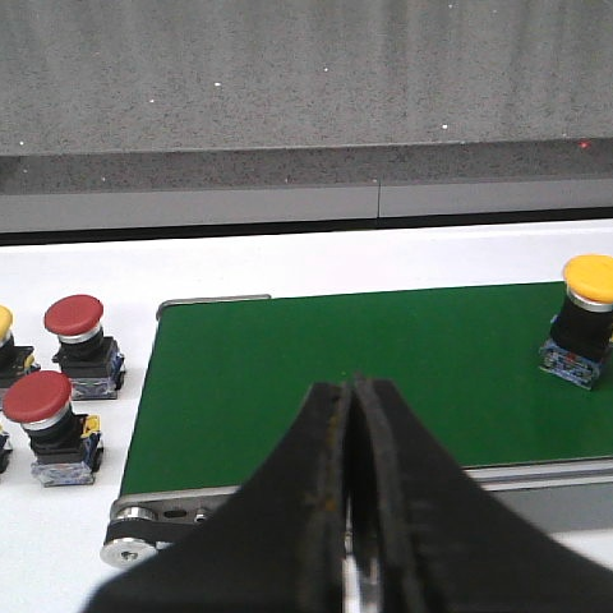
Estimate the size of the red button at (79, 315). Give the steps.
True size ≈ 3.6 cm
Edges: (45, 315), (101, 315)
Size in pixels = 101 − 45 = 56 px
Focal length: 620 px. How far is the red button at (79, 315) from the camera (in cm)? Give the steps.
Distance = focal length × true size ÷ size in pixels = 620 × 3.6 ÷ 56 = 39.9 cm
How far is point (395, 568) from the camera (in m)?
0.066
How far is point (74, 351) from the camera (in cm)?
43.0
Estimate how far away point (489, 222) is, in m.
0.648
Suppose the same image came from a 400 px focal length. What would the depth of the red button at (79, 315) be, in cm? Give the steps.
Distance = focal length × true size ÷ size in pixels = 400 × 3.6 ÷ 56 = 25.7 cm
